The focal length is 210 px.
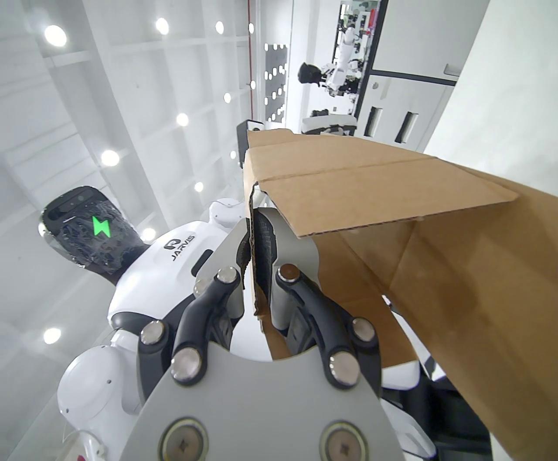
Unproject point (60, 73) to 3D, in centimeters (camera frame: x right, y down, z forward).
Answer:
(-265.7, -194.9, 241.9)

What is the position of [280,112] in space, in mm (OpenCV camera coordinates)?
(362, -3870, 7119)

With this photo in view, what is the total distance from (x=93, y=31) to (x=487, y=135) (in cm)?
407.9

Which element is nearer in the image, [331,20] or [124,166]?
[124,166]

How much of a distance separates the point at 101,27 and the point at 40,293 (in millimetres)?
3692

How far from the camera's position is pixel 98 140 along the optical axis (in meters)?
3.069

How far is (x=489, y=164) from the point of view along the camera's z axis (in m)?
0.321

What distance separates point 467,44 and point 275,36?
729.8cm

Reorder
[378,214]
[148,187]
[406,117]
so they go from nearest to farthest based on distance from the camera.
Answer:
[378,214], [406,117], [148,187]

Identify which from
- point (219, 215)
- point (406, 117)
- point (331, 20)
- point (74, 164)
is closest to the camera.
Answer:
point (219, 215)

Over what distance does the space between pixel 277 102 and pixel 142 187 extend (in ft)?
17.335

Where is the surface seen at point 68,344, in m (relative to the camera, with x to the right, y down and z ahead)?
(-3.232, 1.926, 3.188)

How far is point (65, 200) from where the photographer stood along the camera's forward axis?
0.429m

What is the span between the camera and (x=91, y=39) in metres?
2.447

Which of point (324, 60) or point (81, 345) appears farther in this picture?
point (324, 60)

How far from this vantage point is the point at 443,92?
0.655 m

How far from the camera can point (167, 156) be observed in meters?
4.268

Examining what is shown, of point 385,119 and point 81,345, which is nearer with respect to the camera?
point 385,119

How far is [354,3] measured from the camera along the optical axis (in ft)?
15.117

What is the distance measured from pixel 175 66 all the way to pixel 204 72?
2.958 ft

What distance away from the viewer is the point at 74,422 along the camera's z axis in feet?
0.885

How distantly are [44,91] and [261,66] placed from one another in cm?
562.5

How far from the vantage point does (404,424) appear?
1.251 feet
